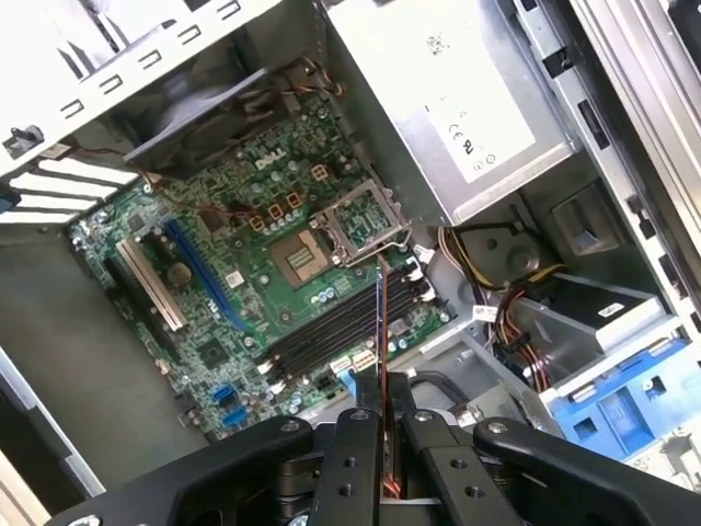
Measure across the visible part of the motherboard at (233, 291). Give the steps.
Real size ≈ 24.6 cm
Edges: (146, 346), (390, 195)
Size in pixels = √((390 - 146)² + (346 - 195)²) = 287 px
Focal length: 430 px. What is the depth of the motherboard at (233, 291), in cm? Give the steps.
Depth = focal length · real size / size in pixels = 430 · 24.6 / 287 = 36.9 cm
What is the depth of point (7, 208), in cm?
24.1
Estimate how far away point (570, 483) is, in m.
0.09
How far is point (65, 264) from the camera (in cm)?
34.6
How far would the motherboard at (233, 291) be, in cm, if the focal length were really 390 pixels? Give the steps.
Depth = focal length · real size / size in pixels = 390 · 24.6 / 287 = 33.4 cm
